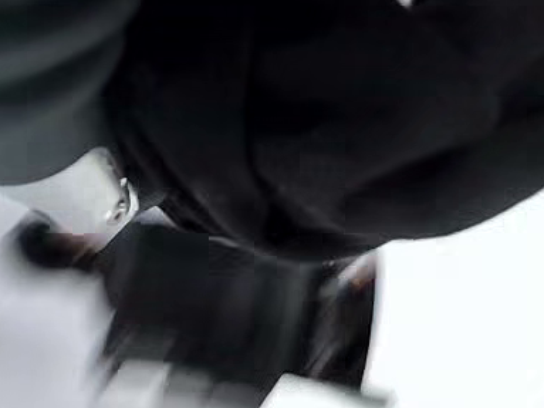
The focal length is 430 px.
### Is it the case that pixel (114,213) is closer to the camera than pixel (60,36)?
no

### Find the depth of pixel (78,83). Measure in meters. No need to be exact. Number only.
0.08

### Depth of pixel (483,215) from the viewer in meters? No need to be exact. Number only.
0.09

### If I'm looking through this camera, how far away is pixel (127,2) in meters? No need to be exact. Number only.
0.07

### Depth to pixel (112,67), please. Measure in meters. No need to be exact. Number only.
0.08

